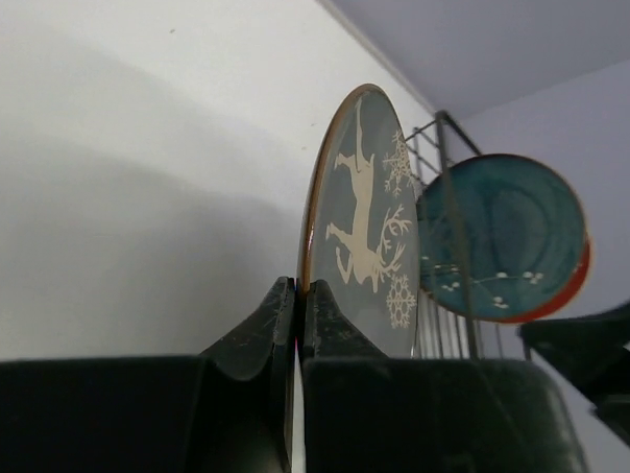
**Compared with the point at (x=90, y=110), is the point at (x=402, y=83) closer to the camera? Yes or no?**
no

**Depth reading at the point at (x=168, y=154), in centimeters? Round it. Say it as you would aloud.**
twenty-nine centimetres

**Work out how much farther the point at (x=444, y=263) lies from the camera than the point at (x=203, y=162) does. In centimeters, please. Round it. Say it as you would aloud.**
nineteen centimetres

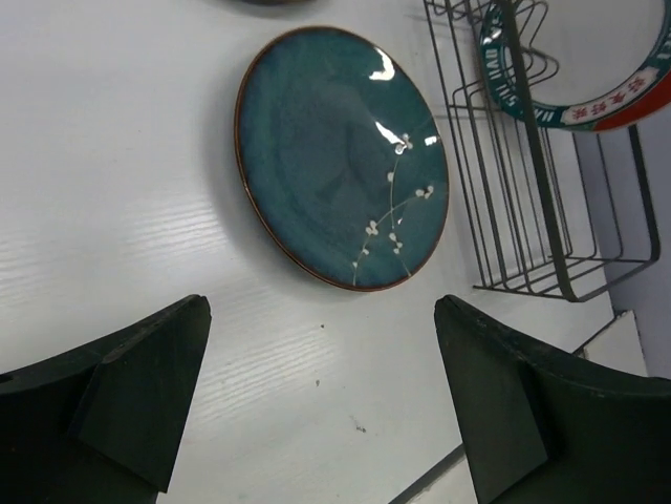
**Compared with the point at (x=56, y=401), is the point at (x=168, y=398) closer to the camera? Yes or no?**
no

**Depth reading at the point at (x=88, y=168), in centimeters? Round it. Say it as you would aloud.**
twenty-four centimetres

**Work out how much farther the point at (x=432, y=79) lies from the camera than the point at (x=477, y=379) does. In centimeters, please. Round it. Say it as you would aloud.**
thirty-three centimetres

